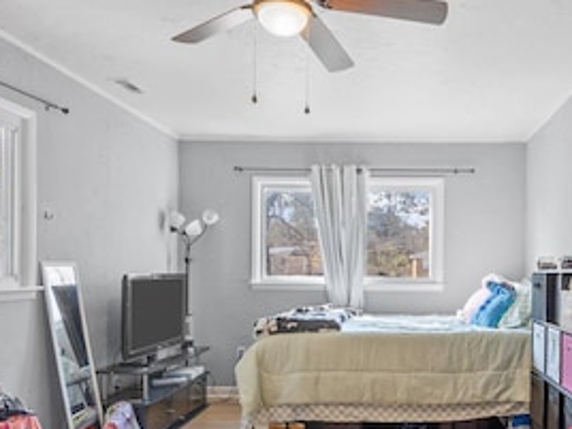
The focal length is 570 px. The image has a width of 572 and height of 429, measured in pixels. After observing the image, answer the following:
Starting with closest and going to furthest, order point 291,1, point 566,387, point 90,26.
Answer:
point 291,1, point 566,387, point 90,26

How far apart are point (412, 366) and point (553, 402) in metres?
0.96

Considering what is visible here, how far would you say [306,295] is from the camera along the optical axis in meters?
5.29

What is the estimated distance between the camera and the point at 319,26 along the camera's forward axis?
7.25ft

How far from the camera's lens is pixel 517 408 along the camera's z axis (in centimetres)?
334

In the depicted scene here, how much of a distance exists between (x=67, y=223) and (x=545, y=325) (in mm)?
2868

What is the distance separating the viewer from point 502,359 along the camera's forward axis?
3.40 metres

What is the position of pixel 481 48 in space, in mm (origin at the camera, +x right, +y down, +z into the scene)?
(1022, -860, 2885)

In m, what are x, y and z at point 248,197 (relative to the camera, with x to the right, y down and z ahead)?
(-0.29, -0.14, 5.45)

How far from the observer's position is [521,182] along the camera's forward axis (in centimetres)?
492

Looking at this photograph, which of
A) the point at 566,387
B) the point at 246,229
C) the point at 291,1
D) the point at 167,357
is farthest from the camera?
the point at 246,229

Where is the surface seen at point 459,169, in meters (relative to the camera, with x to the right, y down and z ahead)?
(1.60, -0.40, 5.04)

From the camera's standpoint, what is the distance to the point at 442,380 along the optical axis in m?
3.45

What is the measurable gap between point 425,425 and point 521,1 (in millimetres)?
2762

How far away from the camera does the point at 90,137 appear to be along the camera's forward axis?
407 cm

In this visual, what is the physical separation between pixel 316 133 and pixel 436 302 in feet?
6.04

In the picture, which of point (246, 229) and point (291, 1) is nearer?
point (291, 1)

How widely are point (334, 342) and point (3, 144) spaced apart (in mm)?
2124

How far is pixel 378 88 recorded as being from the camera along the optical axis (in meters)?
3.68

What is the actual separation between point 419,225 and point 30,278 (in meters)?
3.16

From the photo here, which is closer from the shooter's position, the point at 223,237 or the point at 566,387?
the point at 566,387

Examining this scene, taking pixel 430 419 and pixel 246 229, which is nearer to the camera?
pixel 430 419

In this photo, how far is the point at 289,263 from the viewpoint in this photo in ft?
17.8
